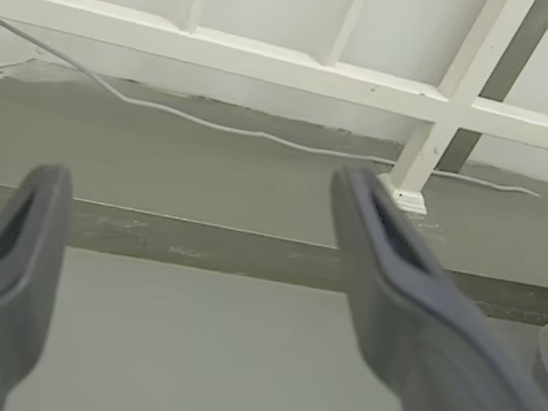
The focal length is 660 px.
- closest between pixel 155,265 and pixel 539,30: pixel 155,265
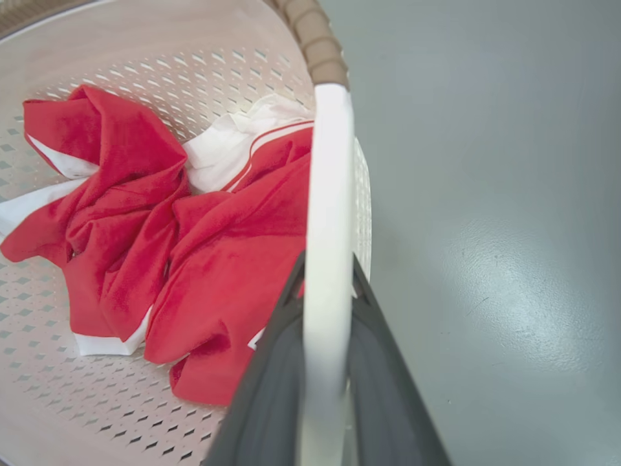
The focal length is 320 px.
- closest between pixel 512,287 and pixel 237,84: pixel 237,84
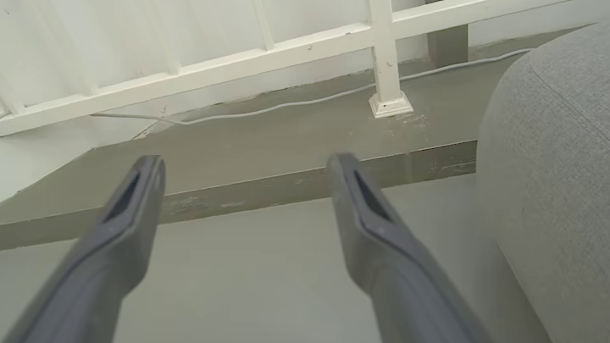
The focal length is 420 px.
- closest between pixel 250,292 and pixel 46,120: pixel 250,292
